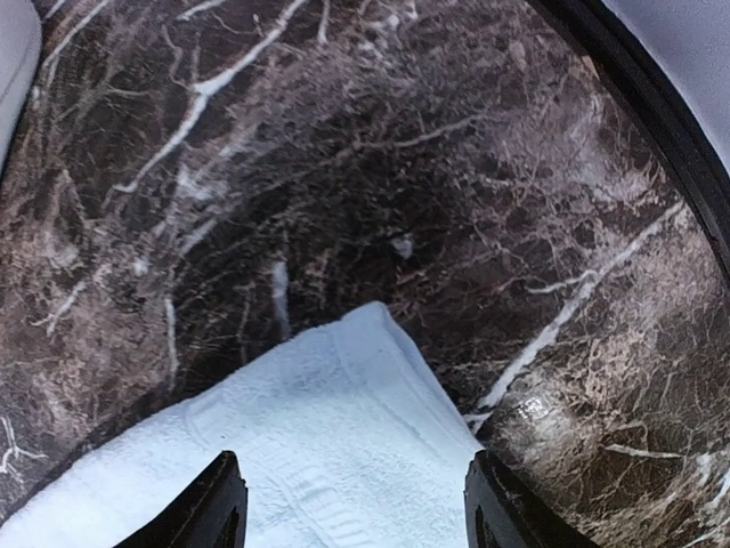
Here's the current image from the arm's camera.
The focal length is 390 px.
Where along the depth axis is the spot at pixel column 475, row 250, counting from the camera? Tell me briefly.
Somewhere near 0.128 meters.
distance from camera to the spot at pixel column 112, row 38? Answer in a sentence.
Its depth is about 0.151 meters.
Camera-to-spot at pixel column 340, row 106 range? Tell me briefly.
Somewhere near 0.133 meters.
